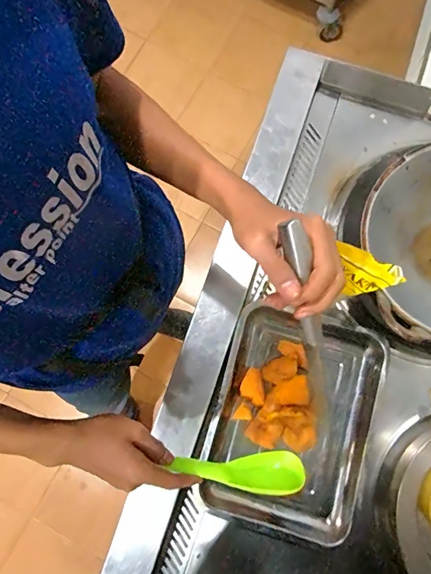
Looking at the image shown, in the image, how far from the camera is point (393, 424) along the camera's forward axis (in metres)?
0.708

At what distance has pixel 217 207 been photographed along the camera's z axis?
1.354 feet

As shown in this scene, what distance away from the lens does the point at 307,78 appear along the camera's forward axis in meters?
0.739

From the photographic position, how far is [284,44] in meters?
1.620

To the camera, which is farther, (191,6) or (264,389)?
(191,6)

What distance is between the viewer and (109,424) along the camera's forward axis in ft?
1.489

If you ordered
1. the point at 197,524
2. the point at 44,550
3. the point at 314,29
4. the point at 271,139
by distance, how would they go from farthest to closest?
the point at 314,29 > the point at 44,550 > the point at 271,139 > the point at 197,524

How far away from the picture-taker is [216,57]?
1.667m

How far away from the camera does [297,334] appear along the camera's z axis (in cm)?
67.9

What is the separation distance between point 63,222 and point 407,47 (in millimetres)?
1735

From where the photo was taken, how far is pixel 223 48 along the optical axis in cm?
165.1

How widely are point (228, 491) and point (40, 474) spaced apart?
3.913 ft

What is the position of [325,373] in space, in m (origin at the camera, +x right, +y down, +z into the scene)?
(0.191, 0.152, 0.683)

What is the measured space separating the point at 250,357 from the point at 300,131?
0.424 meters

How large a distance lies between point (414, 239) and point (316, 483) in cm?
45.3

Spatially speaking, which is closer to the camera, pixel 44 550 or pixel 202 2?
pixel 44 550

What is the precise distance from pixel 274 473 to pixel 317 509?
7.86 inches

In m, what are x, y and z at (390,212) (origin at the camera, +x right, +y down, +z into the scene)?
(0.297, -0.127, 0.666)

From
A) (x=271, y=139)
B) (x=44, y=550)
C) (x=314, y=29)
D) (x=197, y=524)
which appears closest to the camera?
(x=197, y=524)

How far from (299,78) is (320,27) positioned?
1037mm

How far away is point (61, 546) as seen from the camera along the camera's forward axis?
1.396 meters

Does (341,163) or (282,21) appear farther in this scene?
(282,21)

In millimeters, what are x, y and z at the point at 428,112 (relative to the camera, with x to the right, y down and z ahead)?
(398, -327, 733)
